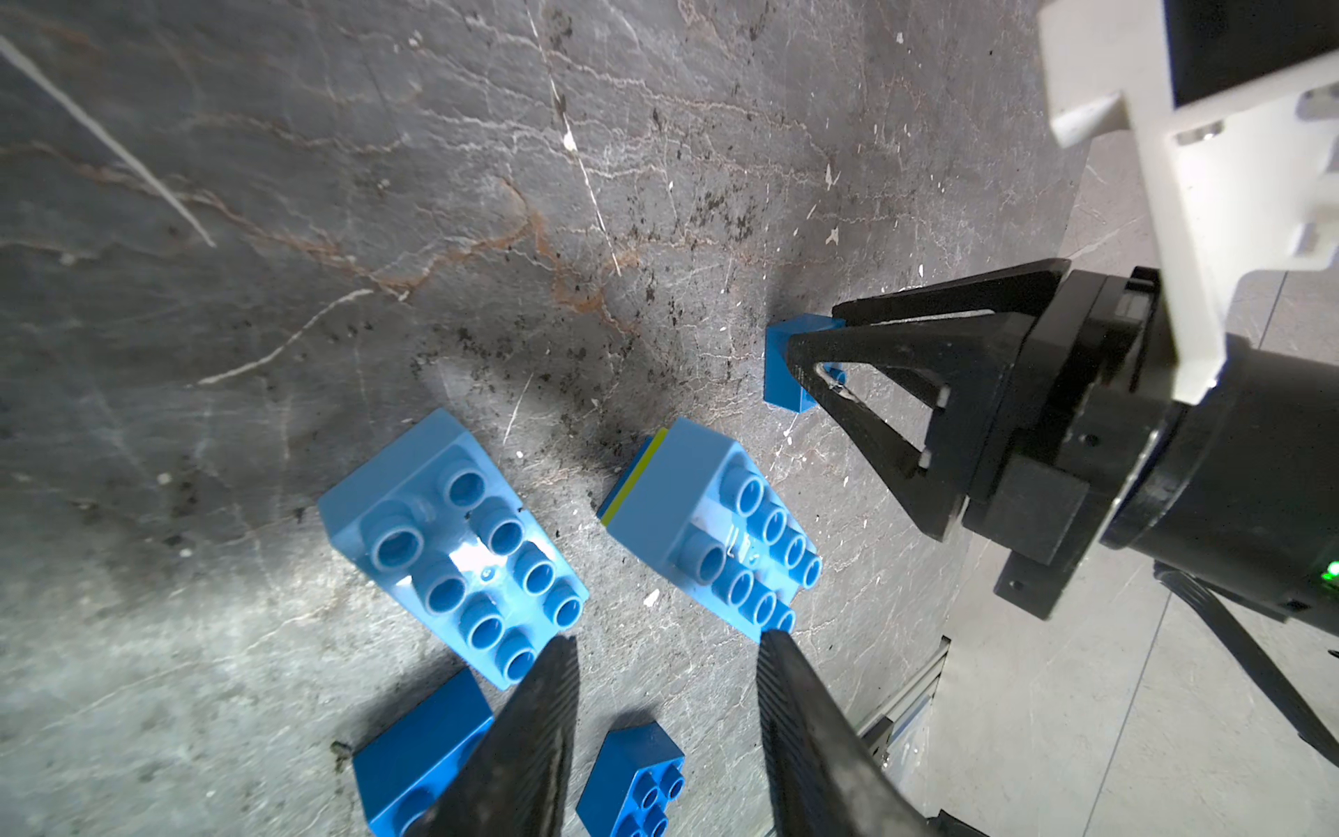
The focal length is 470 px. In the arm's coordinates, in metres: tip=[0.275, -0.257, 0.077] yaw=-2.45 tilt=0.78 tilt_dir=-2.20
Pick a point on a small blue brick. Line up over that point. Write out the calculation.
Small blue brick: pixel (425, 515)
Where the gripper would land: (559, 569)
Gap right in the picture ≈ -0.029 m
Gap up in the picture ≈ 0.026 m
Picture right, in the arm's axes = (cos(yaw), sin(yaw)) = (cos(-2.45), sin(-2.45)) = (-0.770, -0.638)
Picture up, in the arm's axes = (-sin(yaw), cos(yaw)) = (0.638, -0.770)
Move = gap right × picture right + gap up × picture up = -0.029 × (-0.770, -0.638) + 0.026 × (0.638, -0.770) = (0.039, -0.002) m
New position = tip + move = (0.275, -0.257) + (0.039, -0.002) = (0.314, -0.259) m
Distance to move = √(0.039² + (-0.002)²) = 0.039 m
Lined up before the move (within 0.02 m)? 0.039 ≥ 0.02, so no
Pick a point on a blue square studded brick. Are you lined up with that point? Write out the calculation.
Blue square studded brick: pixel (694, 513)
Where the gripper would land: (559, 569)
Gap right in the picture ≈ 0.016 m
Gap up in the picture ≈ 0.023 m
Picture right, in the arm's axes = (cos(yaw), sin(yaw)) = (cos(-2.45), sin(-2.45)) = (-0.770, -0.638)
Picture up, in the arm's axes = (-sin(yaw), cos(yaw)) = (0.638, -0.770)
Move = gap right × picture right + gap up × picture up = 0.016 × (-0.770, -0.638) + 0.023 × (0.638, -0.770) = (0.002, -0.028) m
New position = tip + move = (0.275, -0.257) + (0.002, -0.028) = (0.277, -0.285) m
Distance to move = √(0.002² + (-0.028)²) = 0.028 m
Lined up (within 0.02 m)? 0.028 ≥ 0.02, so no
